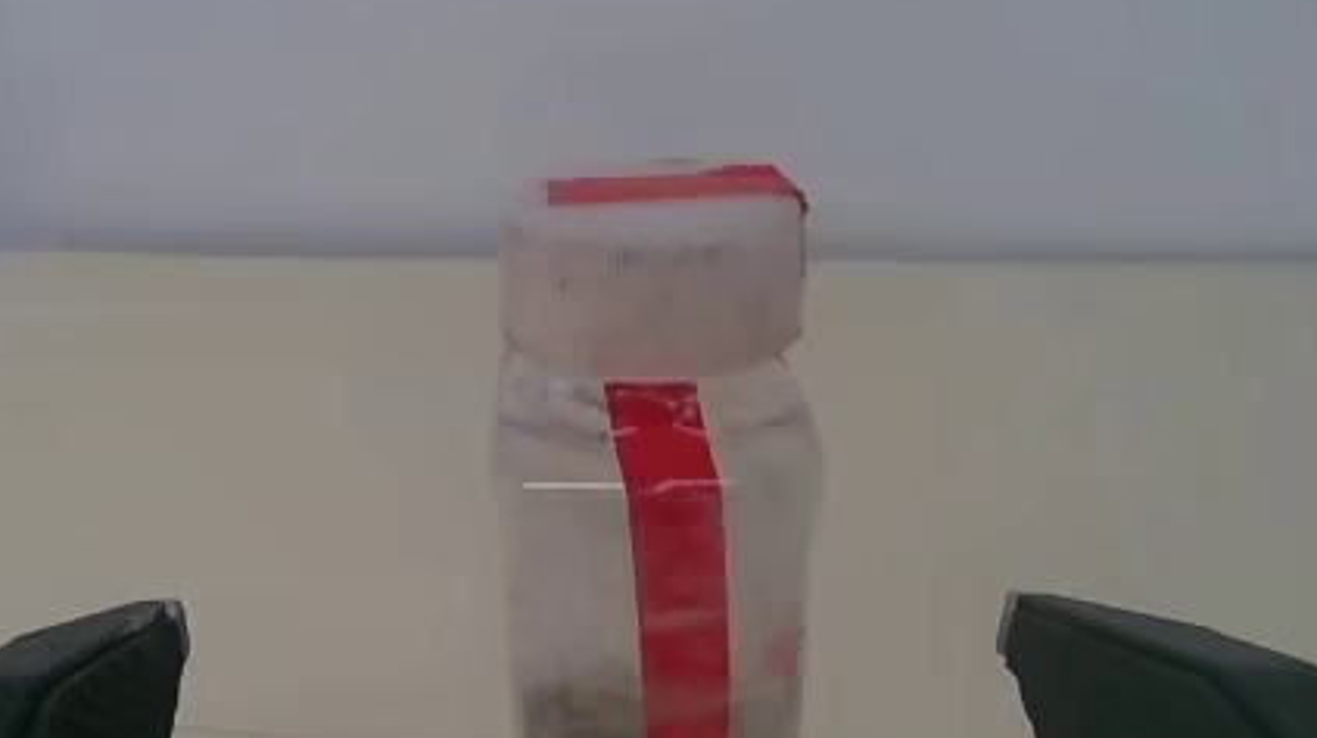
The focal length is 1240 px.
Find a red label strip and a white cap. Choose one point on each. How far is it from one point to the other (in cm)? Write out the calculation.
Red label strip: at (655, 415), depth ≈ 15.2 cm
White cap: at (646, 275), depth ≈ 14.5 cm
Offset across the image ≈ 1.6 cm
Depth offset = 15.2 − 14.5 = 0.7 cm
Straight-line distance = √(offset across the image² + depth offset²) = √(1.6² + 0.7²) = 1.7 cm
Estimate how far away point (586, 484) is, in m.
0.153
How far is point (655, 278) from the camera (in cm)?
14.5
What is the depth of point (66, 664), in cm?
7.9
